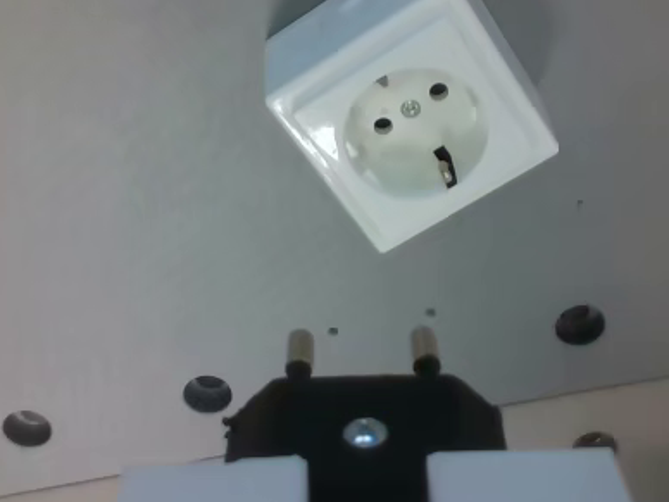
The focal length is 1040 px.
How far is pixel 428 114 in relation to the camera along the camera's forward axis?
0.977ft

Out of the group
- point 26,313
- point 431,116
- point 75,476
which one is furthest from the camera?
point 75,476

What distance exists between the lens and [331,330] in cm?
37.4

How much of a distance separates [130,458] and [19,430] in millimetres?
41

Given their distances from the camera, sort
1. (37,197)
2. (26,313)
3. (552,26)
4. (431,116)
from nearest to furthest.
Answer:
1. (431,116)
2. (552,26)
3. (37,197)
4. (26,313)

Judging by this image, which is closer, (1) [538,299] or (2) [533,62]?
(2) [533,62]

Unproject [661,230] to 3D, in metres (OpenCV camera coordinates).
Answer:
(0.112, -0.007, 0.360)

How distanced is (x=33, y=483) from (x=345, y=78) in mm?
222

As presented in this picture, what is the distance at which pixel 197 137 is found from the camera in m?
0.33

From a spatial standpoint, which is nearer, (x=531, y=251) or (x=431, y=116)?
(x=431, y=116)

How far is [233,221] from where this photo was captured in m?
0.35

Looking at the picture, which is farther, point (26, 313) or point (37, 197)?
point (26, 313)

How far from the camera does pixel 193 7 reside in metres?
0.31

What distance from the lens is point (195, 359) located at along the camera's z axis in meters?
0.38

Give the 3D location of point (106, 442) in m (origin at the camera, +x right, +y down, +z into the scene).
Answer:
(-0.085, 0.071, 0.395)

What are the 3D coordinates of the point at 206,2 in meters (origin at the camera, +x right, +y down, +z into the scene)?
(-0.039, -0.075, 0.312)

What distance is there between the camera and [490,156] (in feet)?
0.94

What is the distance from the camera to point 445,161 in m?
0.30

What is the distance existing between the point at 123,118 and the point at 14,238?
0.192ft

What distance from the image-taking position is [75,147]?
334 millimetres

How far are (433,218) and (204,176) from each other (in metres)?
0.08

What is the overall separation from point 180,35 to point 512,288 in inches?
5.70

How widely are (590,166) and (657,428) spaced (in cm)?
11.9
